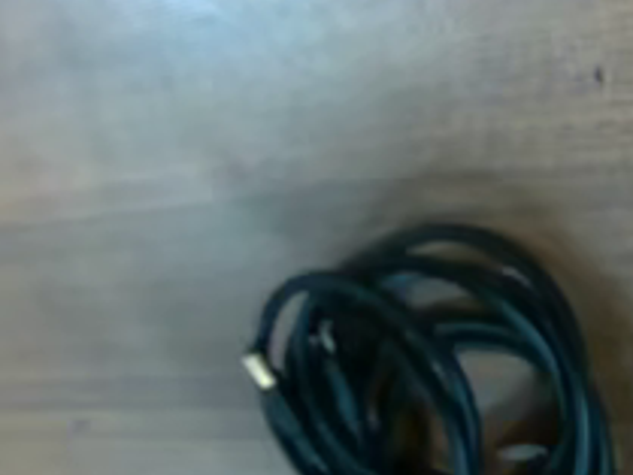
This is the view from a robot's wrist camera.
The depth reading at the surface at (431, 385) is 27.7 centimetres.
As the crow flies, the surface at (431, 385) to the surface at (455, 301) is 3.8 centimetres.
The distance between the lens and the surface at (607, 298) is 28.1 centimetres.
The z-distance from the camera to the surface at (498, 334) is 29.3 centimetres.
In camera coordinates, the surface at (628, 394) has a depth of 28.3 centimetres.
